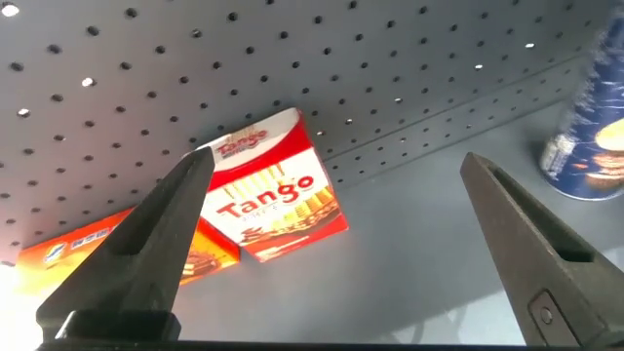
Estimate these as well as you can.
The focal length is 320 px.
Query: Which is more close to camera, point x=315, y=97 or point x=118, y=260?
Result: point x=118, y=260
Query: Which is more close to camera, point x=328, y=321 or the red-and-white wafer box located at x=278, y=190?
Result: the red-and-white wafer box located at x=278, y=190
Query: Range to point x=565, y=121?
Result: around 24.5 centimetres
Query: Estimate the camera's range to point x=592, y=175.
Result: around 25.7 centimetres
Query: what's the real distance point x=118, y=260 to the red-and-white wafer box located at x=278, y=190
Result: around 16.9 centimetres
